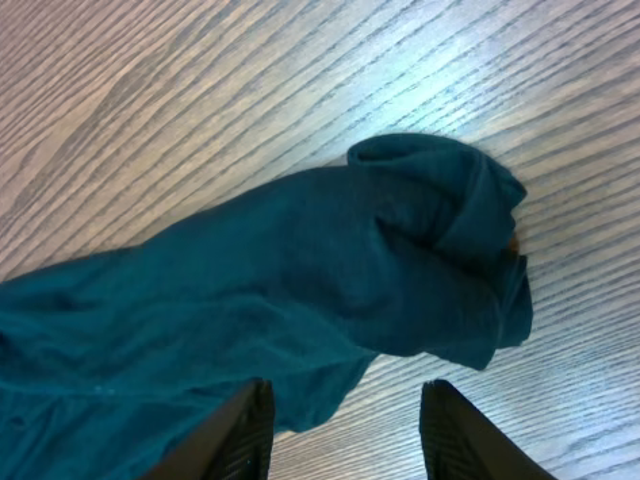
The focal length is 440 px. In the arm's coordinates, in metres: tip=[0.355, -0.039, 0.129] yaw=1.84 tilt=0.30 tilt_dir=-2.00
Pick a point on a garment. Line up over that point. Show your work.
Garment: at (444, 257)
Going straight down, the gripper lands at: (404, 259)
Offset right in the picture ≈ 0.019 m
Offset up in the picture ≈ 0.000 m
Picture right, in the arm's axes = (cos(yaw), sin(yaw)) = (cos(1.84), sin(1.84)) = (-0.266, 0.964)
Picture up, in the arm's axes = (-sin(yaw), cos(yaw)) = (-0.964, -0.266)
Move = offset right * picture right + offset up * picture up = 0.019 * (-0.266, 0.964) + 0.000 * (-0.964, -0.266) = (-0.005, 0.018) m
Target = tip + move = (0.355, -0.039) + (-0.005, 0.018) = (0.350, -0.021) m
Length of the move = sqrt((-0.005)^2 + 0.018^2) = 0.019 m
Lined up to begin with (within 0.02 m)? 0.019 < 0.02, so yes
